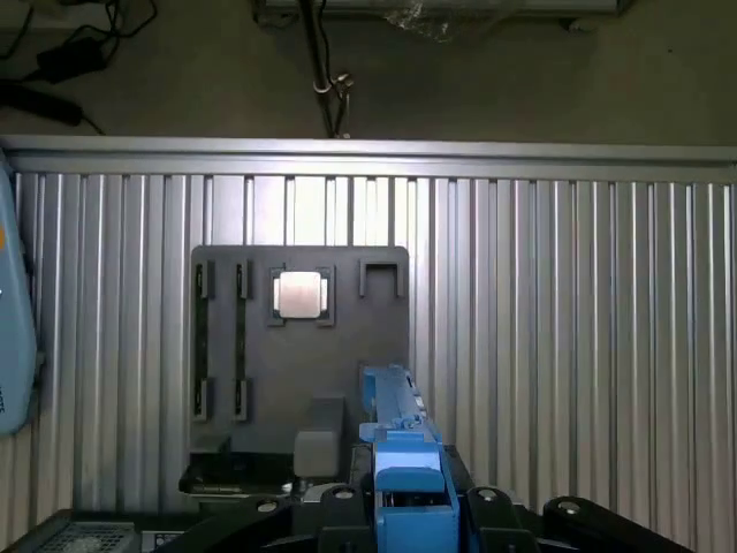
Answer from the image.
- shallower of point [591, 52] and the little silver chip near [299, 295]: little silver chip near [299, 295]
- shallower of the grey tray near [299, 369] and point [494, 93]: grey tray near [299, 369]
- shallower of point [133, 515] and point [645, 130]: point [133, 515]
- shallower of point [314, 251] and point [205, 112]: point [314, 251]
